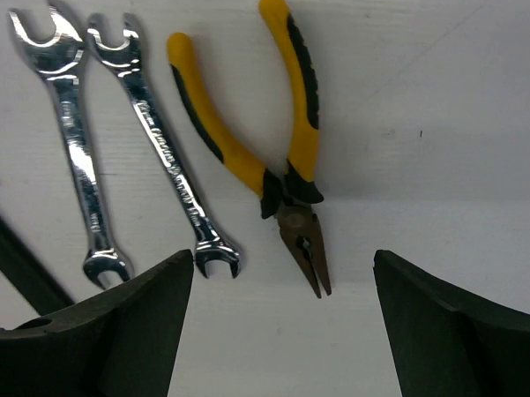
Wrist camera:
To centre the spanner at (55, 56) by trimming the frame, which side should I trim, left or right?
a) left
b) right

b)

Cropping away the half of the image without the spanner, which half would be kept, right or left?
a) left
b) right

a)

